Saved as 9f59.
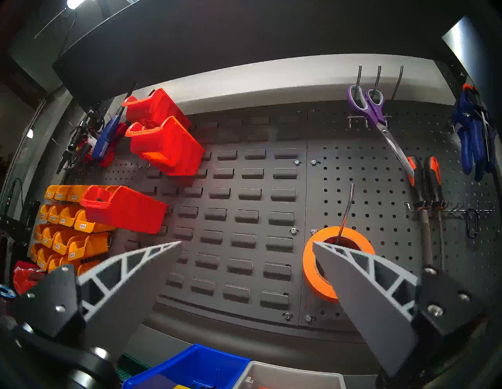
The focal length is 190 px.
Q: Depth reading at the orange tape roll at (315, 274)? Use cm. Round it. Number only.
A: 28
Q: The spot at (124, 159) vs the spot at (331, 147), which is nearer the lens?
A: spot at (331, 147)
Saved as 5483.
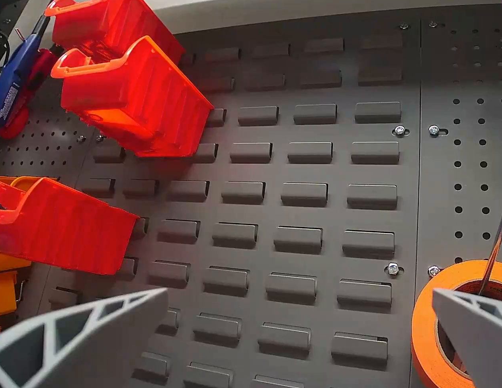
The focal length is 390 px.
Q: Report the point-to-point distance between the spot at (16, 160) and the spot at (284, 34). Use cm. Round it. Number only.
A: 48
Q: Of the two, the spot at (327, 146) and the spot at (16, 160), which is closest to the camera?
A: spot at (327, 146)
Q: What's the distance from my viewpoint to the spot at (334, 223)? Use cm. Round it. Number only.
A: 39
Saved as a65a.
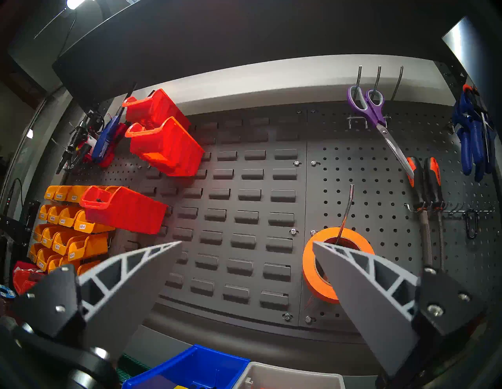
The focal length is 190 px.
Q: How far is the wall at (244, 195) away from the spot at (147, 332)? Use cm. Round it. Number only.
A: 35
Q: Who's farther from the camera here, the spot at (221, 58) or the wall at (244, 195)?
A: spot at (221, 58)
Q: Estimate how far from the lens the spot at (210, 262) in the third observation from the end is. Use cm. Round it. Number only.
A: 39
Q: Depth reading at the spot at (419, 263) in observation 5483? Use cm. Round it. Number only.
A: 35
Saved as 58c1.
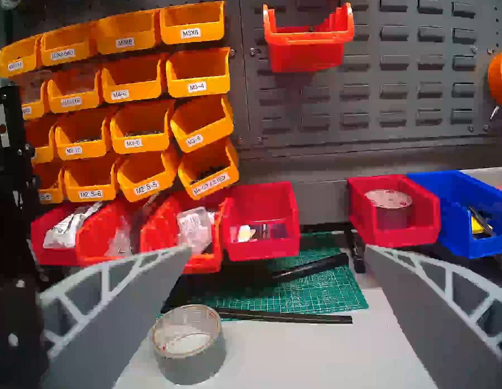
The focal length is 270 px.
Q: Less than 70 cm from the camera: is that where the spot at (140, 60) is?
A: Yes
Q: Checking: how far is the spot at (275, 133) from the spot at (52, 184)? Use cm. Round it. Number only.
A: 43
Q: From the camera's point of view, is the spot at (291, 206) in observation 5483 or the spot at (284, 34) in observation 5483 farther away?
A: spot at (284, 34) in observation 5483
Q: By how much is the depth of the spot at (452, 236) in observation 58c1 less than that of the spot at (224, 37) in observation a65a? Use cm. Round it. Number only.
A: 15
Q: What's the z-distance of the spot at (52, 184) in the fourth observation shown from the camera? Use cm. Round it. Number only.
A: 49
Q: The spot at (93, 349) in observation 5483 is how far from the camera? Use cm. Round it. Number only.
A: 8
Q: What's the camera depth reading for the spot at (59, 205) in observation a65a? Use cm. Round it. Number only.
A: 55
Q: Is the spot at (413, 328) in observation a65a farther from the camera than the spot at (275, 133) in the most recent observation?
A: No
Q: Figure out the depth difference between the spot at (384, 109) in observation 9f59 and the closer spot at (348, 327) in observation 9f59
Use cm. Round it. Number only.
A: 13
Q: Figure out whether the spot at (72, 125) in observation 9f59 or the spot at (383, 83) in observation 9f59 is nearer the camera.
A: spot at (383, 83) in observation 9f59
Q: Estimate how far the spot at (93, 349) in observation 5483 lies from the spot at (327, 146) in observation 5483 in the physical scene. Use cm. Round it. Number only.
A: 37
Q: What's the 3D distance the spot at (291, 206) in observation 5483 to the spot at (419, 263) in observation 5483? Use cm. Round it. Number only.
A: 15
